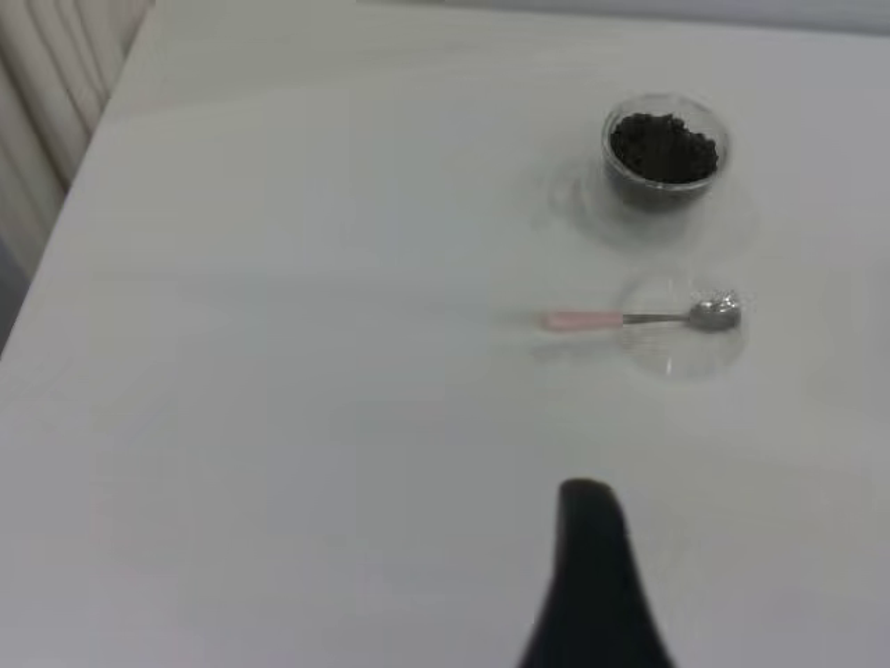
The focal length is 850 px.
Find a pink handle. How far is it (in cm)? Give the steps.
Pixel: (563, 320)
Edges: (543, 322), (622, 322)
Apparent size = 622 - 543 = 79 px
Actual size ≈ 5.4 cm
Distance = focal length * actual size / apparent size = 850 * 5.4 / 79 = 58.1 cm
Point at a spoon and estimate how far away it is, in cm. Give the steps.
Pixel: (718, 313)
Edges: (553, 332), (740, 309)
Apparent size = sqrt((740 - 553)^2 + (332 - 309)^2) = 188 px
Actual size ≈ 12.8 cm
Distance = focal length * actual size / apparent size = 850 * 12.8 / 188 = 57.9 cm
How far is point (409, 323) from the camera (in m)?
0.582
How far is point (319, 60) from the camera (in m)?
0.710
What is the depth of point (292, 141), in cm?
66.5
